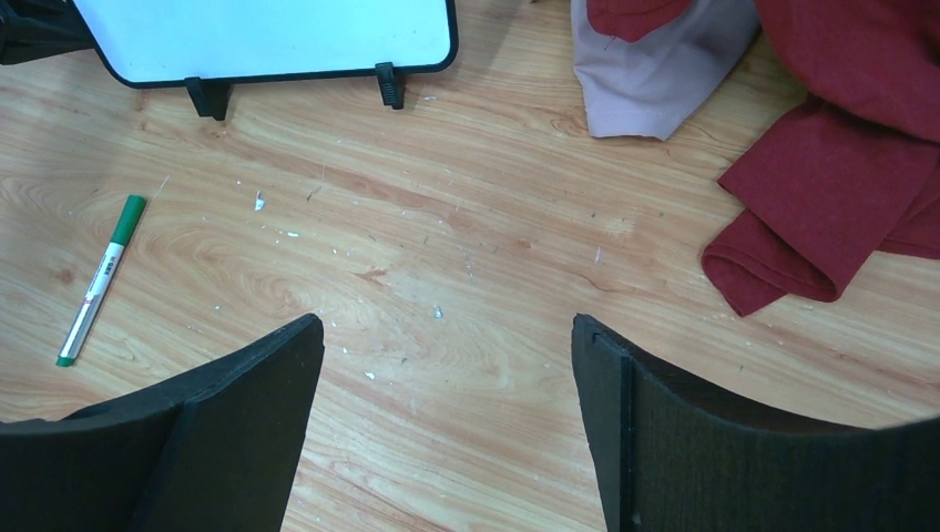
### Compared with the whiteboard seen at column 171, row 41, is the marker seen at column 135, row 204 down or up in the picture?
down

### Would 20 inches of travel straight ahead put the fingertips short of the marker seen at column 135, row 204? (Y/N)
N

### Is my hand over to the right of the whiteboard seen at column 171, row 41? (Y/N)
Y

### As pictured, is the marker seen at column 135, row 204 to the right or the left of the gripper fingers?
left

